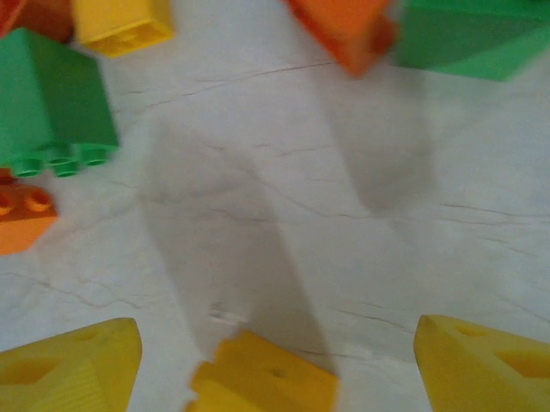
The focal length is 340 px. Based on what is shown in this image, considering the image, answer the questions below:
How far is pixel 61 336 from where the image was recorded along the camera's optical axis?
7.8cm

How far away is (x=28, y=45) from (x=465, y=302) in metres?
0.161

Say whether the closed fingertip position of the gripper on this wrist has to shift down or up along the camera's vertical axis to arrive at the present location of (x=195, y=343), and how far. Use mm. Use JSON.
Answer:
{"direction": "down", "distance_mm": 20}

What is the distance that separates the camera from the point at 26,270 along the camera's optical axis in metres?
0.161

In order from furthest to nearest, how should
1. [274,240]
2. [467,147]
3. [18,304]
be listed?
[18,304]
[274,240]
[467,147]

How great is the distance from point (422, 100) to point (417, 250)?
4.6cm

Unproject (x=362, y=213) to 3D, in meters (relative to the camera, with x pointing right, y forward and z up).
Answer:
(0.030, 0.111, -0.002)

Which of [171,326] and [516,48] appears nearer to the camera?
[516,48]

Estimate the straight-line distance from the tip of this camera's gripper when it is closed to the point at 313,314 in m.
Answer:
0.029

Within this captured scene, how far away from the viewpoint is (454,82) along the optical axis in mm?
99

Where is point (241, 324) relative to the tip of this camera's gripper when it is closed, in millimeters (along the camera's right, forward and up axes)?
(-13, 35, -9)

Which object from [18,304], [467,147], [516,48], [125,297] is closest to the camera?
[516,48]

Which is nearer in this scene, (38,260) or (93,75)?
(93,75)

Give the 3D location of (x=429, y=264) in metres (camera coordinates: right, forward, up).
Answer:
(0.050, 0.105, -0.018)

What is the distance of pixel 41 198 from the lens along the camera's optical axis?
0.146 metres

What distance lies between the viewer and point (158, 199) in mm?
134

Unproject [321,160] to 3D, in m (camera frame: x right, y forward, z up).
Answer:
(0.017, 0.113, 0.016)

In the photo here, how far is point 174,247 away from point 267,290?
0.135 ft

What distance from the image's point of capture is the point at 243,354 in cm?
11.6

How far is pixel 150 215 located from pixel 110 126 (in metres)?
0.039

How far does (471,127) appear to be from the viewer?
99 millimetres

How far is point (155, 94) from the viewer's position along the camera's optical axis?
0.430 feet

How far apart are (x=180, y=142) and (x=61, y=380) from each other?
89 millimetres

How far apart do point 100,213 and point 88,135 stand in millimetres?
36

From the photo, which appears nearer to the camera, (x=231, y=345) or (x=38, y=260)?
(x=231, y=345)

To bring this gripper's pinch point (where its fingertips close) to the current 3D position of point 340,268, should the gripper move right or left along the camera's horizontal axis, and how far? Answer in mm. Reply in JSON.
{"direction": "right", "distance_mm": 22}

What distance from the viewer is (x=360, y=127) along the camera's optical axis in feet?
0.356
